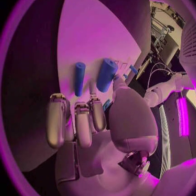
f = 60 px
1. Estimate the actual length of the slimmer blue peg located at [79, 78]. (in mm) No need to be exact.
47
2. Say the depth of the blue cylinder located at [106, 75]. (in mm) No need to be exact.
122
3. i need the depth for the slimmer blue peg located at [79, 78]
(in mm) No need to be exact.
82
